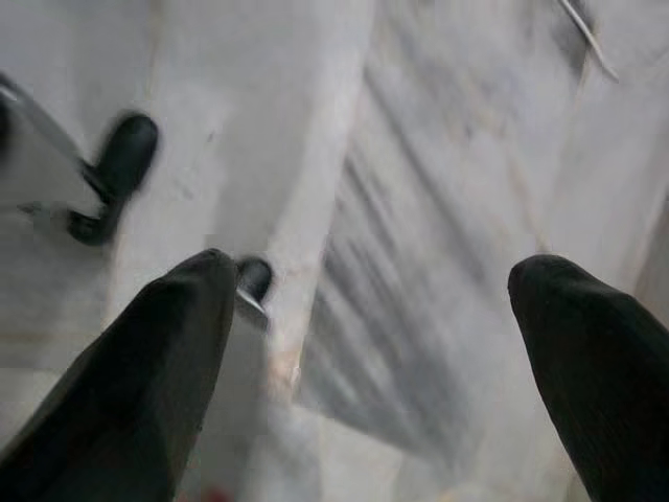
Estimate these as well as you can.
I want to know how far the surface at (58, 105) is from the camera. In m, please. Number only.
0.574
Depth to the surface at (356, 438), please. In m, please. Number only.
0.675
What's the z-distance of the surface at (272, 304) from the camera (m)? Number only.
0.637
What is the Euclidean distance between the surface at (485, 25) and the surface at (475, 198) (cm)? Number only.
25.1
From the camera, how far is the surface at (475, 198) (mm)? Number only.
646
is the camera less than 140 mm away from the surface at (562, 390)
yep
